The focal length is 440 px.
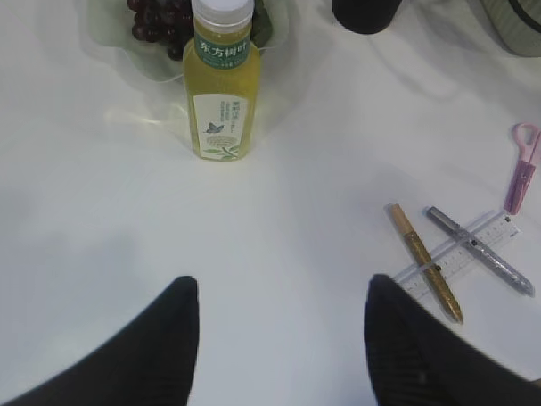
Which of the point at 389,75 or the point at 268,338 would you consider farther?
the point at 389,75

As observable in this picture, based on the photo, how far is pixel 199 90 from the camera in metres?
0.338

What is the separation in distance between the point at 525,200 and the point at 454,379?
48.3cm

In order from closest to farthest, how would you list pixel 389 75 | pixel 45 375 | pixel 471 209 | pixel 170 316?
pixel 170 316
pixel 45 375
pixel 471 209
pixel 389 75

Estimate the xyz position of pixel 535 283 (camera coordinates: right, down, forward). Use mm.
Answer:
(271, 82, 453)

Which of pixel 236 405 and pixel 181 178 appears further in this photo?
pixel 181 178

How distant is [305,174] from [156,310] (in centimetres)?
37.7

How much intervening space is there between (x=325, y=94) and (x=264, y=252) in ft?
0.659

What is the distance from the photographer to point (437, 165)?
1.599 feet

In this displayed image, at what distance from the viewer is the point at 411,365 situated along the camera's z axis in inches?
3.46

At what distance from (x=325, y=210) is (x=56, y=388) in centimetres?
39.5

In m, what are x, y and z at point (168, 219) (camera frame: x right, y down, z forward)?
(-0.100, 0.016, 0.430)

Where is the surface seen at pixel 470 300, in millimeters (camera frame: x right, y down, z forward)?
(198, 96, 440)

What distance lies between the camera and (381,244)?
44.8cm

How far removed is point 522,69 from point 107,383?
61.8 centimetres

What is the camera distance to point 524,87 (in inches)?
21.19

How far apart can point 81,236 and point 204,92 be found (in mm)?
188

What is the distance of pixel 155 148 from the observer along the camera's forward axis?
0.454m

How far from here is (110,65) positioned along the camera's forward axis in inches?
18.94

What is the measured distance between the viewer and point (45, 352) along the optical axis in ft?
1.242

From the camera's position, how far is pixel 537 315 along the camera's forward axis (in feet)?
1.449

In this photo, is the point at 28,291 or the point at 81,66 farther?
the point at 81,66

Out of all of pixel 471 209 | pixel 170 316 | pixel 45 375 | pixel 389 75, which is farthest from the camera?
pixel 389 75
